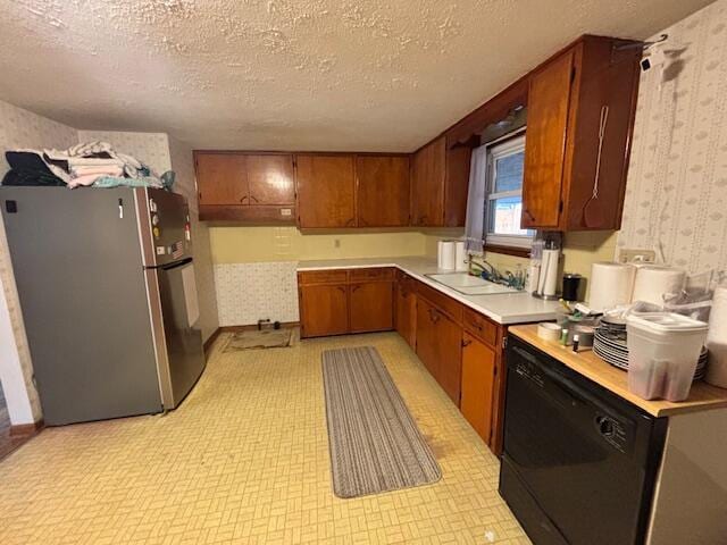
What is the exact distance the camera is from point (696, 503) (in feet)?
2.98

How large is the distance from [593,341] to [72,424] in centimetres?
317

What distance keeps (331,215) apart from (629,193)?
8.96 ft

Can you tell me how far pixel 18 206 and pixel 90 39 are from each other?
124cm

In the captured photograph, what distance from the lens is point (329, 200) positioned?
3.59 metres

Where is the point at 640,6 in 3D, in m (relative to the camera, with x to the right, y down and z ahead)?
(1.09, -1.05, 1.19)

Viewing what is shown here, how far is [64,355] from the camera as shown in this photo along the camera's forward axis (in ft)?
6.63

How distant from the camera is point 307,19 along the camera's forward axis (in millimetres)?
1223

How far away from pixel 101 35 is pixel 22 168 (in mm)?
1241

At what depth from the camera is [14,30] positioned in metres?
1.25

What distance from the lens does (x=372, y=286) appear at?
355 cm

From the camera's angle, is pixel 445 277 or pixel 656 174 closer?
pixel 656 174

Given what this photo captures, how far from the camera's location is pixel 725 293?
0.94m

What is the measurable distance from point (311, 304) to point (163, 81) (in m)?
2.32

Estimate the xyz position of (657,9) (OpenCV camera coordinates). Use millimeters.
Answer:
(1168, -1046, 1205)

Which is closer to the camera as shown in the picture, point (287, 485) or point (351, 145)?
point (287, 485)

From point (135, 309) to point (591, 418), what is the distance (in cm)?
252

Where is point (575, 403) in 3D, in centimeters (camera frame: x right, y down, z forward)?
(73, 45, 104)

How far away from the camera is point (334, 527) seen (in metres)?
1.37

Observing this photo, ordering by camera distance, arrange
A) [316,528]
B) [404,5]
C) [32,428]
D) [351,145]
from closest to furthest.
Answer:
[404,5], [316,528], [32,428], [351,145]

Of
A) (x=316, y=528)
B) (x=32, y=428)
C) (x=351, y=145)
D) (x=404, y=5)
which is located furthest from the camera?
(x=351, y=145)

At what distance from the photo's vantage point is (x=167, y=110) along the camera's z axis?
215cm

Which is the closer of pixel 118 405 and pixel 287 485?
pixel 287 485
